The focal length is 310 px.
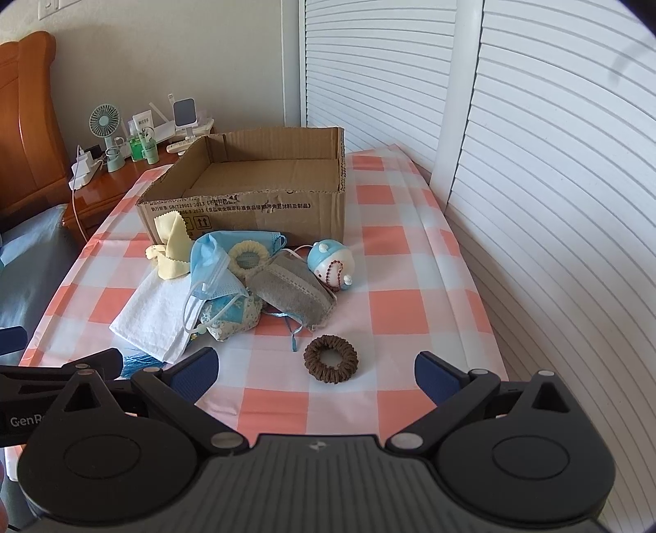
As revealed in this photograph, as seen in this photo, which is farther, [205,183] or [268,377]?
[205,183]

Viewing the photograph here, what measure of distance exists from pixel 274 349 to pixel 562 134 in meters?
0.389

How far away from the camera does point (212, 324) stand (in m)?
0.261

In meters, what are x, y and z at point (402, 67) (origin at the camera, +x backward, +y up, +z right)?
(-0.483, 0.421, 0.162)

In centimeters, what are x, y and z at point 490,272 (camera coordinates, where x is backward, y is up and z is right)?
(-42.4, 1.2, 26.5)

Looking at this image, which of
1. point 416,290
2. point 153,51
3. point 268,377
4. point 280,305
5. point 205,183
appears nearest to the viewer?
point 268,377

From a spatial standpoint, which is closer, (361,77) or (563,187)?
(563,187)

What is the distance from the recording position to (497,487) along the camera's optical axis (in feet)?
0.135

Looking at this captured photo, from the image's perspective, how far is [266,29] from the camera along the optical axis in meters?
0.775

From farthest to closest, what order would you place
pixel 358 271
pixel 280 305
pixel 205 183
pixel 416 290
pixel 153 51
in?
pixel 153 51, pixel 205 183, pixel 358 271, pixel 416 290, pixel 280 305

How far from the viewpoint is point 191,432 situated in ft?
0.202

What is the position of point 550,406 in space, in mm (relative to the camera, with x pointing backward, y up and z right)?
(-71, -40, 74)

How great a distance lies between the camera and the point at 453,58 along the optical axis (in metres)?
0.324

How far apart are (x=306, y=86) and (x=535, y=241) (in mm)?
935

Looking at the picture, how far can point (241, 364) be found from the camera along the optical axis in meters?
0.260

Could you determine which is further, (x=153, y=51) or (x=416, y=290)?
(x=153, y=51)

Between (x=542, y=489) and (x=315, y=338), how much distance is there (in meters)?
0.247

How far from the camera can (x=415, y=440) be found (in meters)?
0.061

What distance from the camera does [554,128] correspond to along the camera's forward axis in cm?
24.0

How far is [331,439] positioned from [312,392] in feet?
0.616

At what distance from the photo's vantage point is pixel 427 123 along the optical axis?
1.600ft

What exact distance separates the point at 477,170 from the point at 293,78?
2.797ft

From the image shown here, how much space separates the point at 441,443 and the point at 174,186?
456 millimetres
